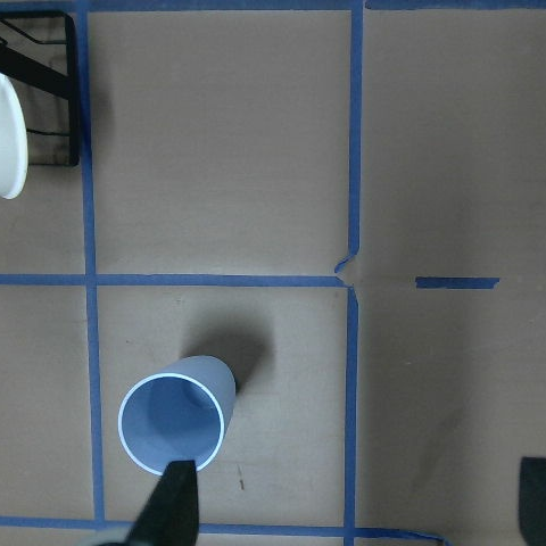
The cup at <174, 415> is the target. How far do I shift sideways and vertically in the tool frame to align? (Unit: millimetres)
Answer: Go 141 millimetres left and 97 millimetres down.
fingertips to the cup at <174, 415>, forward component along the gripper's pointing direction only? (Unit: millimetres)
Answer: The cup at <174, 415> is 293 millimetres ahead.
